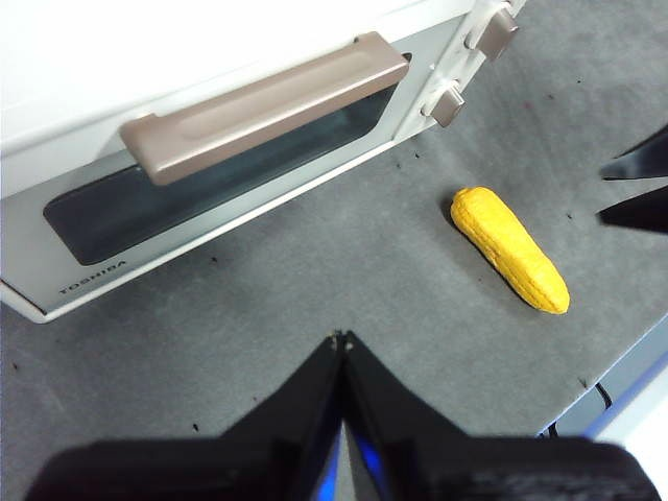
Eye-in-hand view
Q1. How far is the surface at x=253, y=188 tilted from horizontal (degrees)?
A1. approximately 87°

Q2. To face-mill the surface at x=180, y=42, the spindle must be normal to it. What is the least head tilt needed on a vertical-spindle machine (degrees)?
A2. approximately 2°

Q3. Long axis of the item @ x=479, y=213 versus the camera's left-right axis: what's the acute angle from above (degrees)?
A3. approximately 51°

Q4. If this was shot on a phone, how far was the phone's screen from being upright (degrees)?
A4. approximately 64°

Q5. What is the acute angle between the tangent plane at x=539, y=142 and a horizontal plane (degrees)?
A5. approximately 0°

